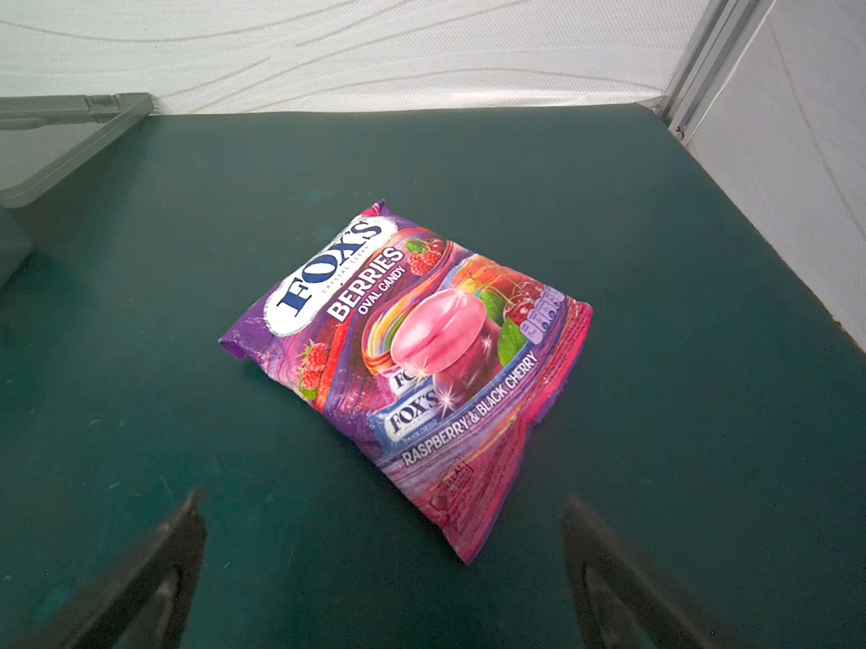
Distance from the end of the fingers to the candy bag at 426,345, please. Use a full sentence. The candy bag at 426,345 lies roughly 8.5 centimetres from the fingertips.
